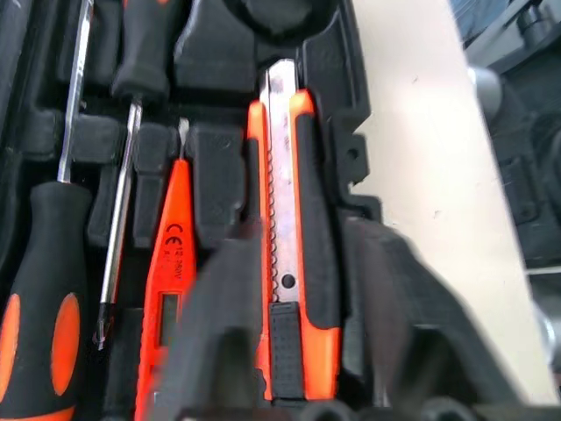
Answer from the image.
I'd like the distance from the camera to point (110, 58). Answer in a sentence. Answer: Along the camera's viewing axis, point (110, 58) is 140 millimetres out.
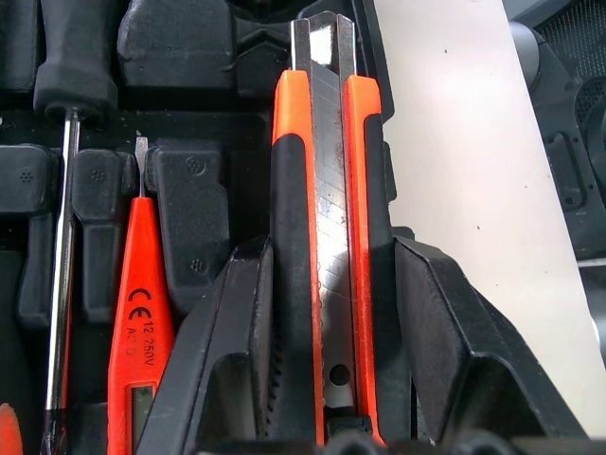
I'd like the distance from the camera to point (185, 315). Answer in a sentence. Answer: Along the camera's viewing axis, point (185, 315) is 97 millimetres out.
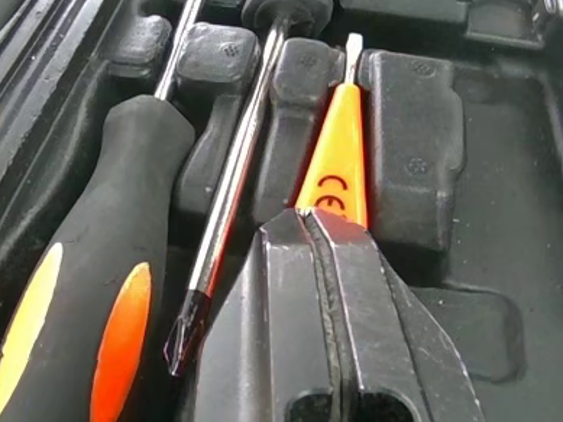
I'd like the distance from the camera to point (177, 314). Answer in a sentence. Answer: Along the camera's viewing axis, point (177, 314) is 103 millimetres out.
